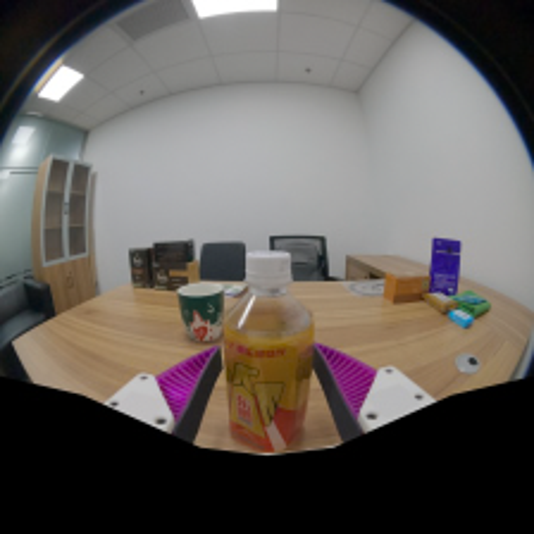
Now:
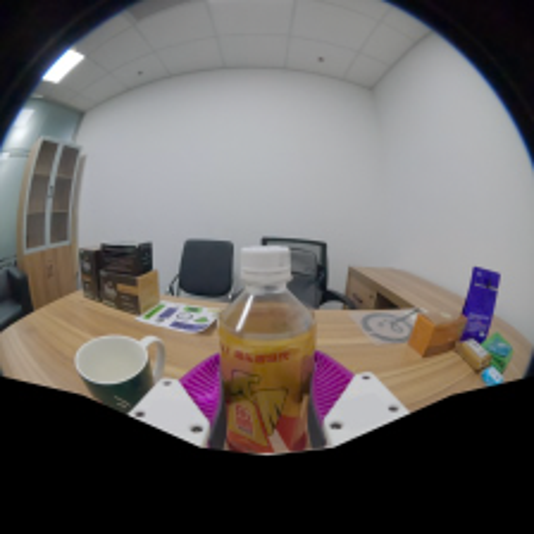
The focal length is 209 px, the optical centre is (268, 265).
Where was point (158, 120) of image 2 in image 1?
[164, 137]
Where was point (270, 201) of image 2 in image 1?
[274, 204]
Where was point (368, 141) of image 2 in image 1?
[356, 142]
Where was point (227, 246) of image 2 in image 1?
[240, 246]
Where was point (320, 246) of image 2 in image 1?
[320, 240]
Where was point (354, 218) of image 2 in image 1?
[349, 213]
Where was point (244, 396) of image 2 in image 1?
moved
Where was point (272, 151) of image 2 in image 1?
[272, 160]
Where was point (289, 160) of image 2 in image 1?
[287, 167]
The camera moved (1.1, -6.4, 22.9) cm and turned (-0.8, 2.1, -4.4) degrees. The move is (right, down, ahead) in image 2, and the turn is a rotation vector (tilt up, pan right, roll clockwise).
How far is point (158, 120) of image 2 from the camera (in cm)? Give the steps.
Match in image 1: (164, 137)
Lens distortion: too large to triangulate
Depth by eye ≈ 145.2 cm
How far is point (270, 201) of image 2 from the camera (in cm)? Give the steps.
Match in image 1: (274, 204)
Lens distortion: small
Corrected for the turn = (274, 204) rotated by (0.8, -2.1, 4.4) degrees = (271, 201)
Parallax in x = 271 - 270 = 1 px, too small to triangulate
Depth by eye ≈ 166.8 cm
